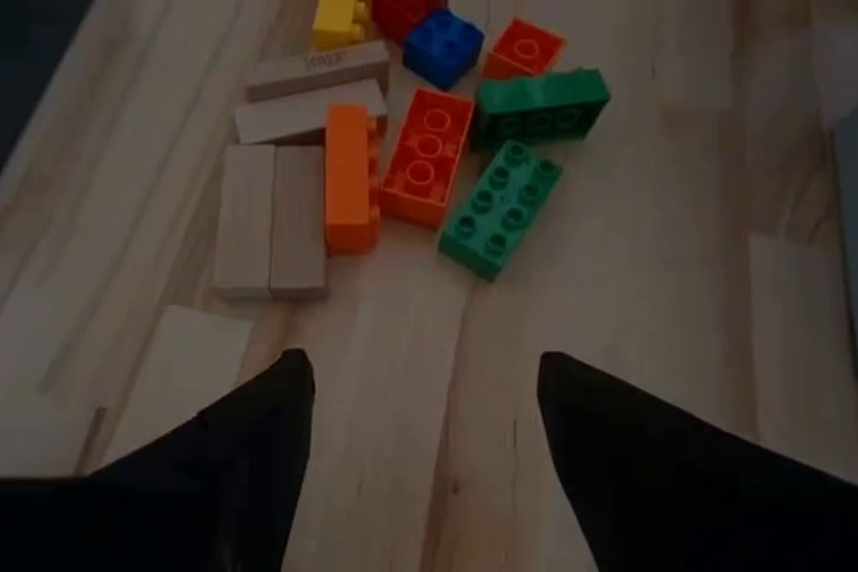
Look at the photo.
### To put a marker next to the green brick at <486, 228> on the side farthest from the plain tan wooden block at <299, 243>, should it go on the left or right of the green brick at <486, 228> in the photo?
right

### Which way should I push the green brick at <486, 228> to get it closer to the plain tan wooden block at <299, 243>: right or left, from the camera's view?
left

